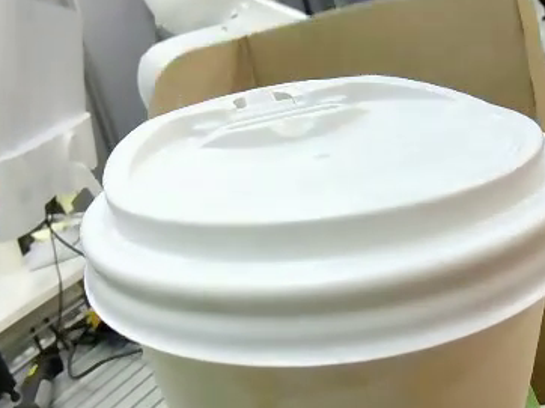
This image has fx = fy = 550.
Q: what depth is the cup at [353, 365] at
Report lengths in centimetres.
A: 6.5 centimetres
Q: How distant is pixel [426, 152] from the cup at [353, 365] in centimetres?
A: 3.3 centimetres
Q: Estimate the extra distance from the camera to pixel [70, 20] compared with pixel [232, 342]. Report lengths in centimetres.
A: 105.6 centimetres
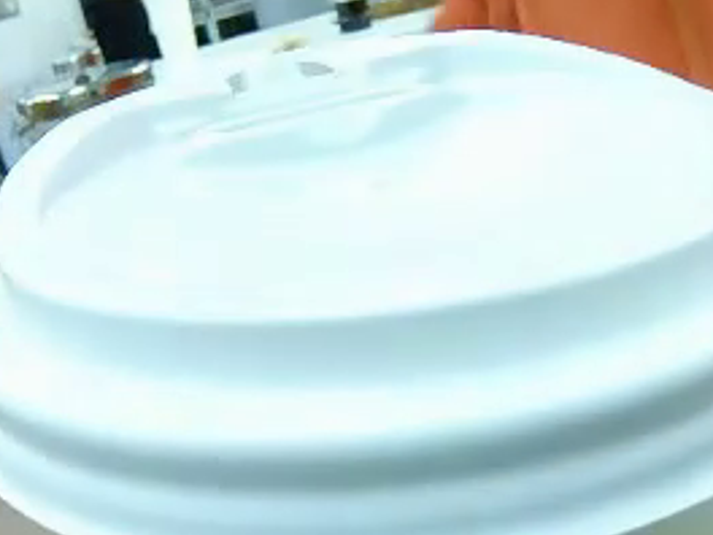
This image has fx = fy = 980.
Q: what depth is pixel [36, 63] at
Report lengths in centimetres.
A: 607.2 centimetres
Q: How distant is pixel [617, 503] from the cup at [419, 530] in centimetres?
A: 1.4 centimetres
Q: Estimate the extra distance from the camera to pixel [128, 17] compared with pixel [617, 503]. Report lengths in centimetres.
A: 423.5 centimetres
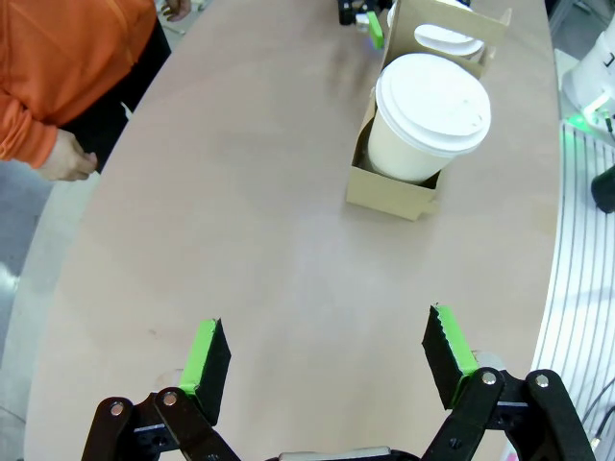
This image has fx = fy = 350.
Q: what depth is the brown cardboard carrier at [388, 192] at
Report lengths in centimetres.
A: 33.9 centimetres
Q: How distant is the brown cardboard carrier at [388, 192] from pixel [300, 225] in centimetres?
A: 10.9 centimetres
